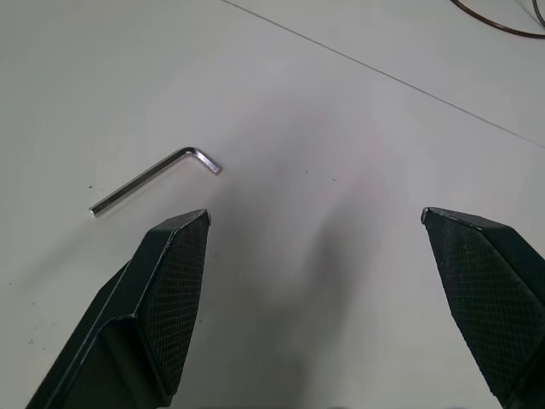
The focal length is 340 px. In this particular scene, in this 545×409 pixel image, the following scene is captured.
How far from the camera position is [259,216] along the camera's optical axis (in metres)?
0.182

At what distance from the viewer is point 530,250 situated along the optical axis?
68 mm

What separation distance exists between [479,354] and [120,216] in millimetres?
153

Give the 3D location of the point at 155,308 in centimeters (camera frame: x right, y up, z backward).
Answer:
(-2.1, -2.0, -6.3)

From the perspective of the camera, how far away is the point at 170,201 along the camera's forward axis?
0.175 meters

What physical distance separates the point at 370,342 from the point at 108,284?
126 mm

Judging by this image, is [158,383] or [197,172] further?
[197,172]

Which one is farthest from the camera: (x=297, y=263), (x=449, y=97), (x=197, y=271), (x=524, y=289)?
(x=449, y=97)

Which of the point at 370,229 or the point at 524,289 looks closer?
the point at 524,289

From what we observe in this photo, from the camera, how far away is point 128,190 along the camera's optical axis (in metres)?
0.173

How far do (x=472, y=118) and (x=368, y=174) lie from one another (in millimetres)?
124

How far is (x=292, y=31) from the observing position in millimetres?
285

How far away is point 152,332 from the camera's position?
0.062 m

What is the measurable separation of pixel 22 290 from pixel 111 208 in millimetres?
50

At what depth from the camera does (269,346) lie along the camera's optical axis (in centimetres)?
14.5

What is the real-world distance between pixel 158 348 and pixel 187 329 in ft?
0.048

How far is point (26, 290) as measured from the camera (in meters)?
0.138

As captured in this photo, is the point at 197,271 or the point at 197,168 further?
the point at 197,168

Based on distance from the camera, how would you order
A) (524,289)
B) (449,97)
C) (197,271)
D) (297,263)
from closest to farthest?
(524,289) < (197,271) < (297,263) < (449,97)

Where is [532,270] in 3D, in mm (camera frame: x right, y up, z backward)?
(50, -13, -63)

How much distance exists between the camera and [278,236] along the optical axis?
0.178 m

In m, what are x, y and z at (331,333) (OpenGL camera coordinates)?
(0.028, -0.060, -0.154)
